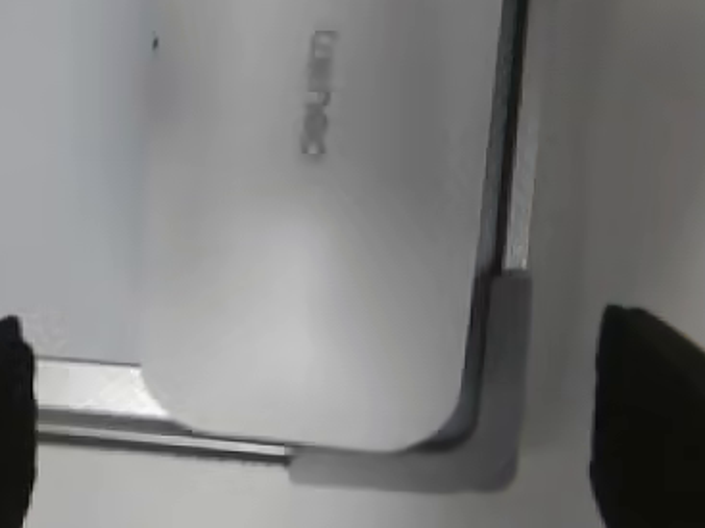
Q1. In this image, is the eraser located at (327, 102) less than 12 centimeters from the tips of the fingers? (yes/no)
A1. Yes

